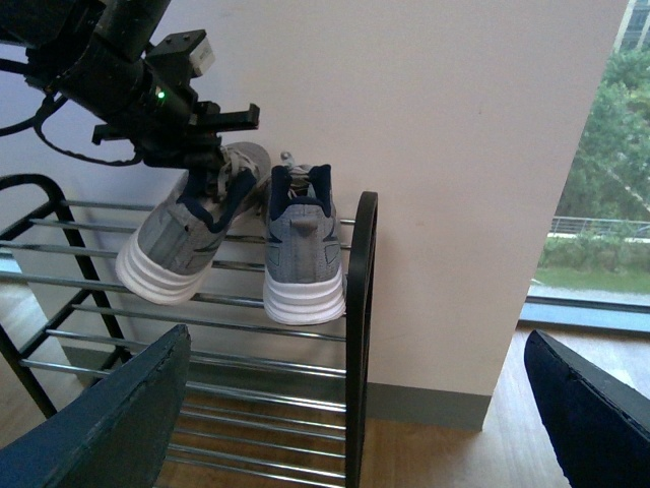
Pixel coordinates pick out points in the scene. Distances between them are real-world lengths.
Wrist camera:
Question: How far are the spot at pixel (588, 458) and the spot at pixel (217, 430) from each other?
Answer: 92.2 centimeters

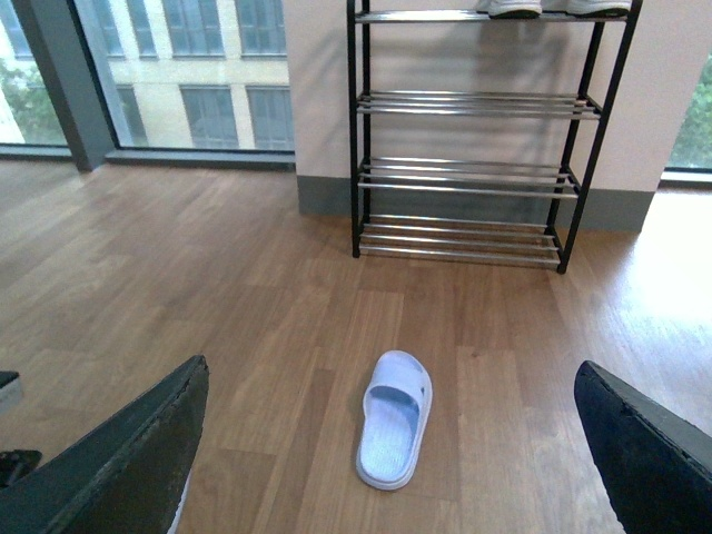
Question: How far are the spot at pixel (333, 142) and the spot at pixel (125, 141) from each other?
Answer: 108.0 centimeters

